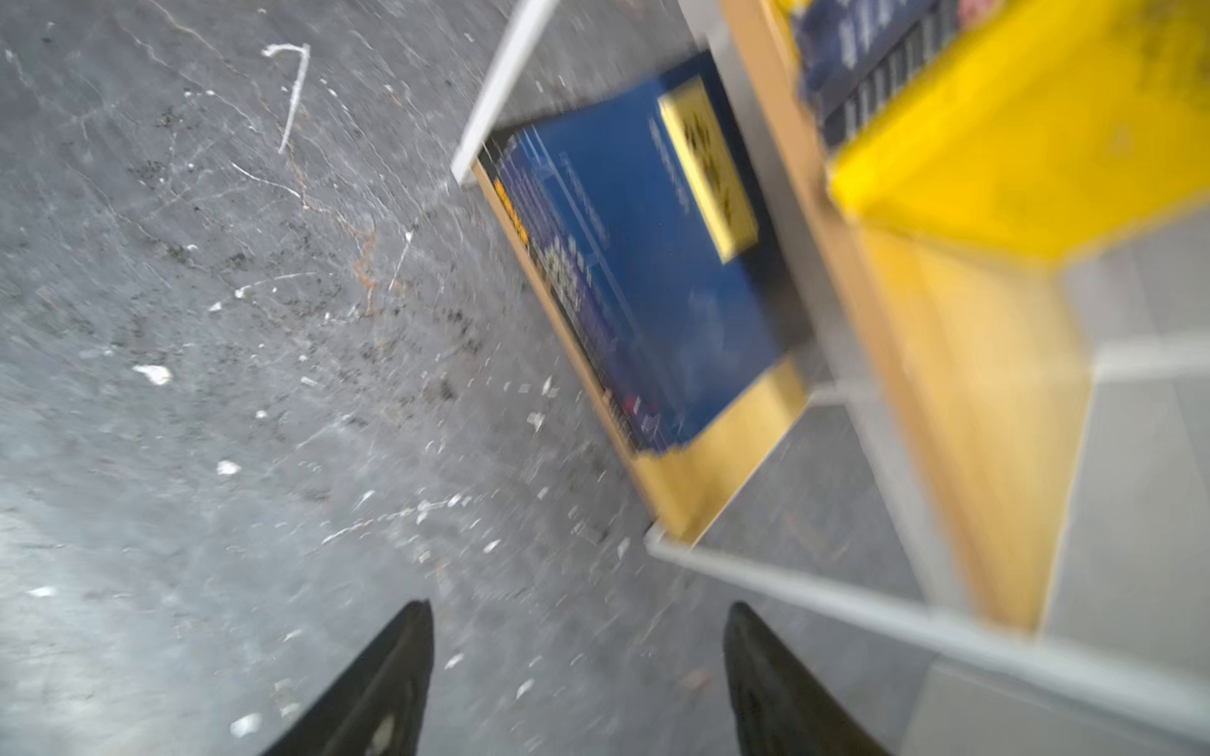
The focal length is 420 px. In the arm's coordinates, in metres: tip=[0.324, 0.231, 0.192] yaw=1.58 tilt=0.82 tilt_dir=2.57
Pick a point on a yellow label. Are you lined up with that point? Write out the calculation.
Yellow label: pixel (687, 111)
Going straight down, the gripper lands at: (416, 526)
Gap right in the image ≈ 0.118 m
Gap up in the image ≈ 0.227 m
Image right, in the arm's axes = (cos(yaw), sin(yaw)) = (cos(1.58), sin(1.58)) = (-0.009, 1.000)
Image up, in the arm's axes = (-sin(yaw), cos(yaw)) = (-1.000, -0.009)
Move = gap right × image right + gap up × image up = 0.118 × (-0.009, 1.000) + 0.227 × (-1.000, -0.009) = (-0.228, 0.116) m
New position = tip + move = (0.324, 0.231) + (-0.228, 0.116) = (0.096, 0.347) m
Distance to move = √((-0.228)² + 0.116²) = 0.256 m
Lined up (within 0.02 m)? 0.256 ≥ 0.02, so no
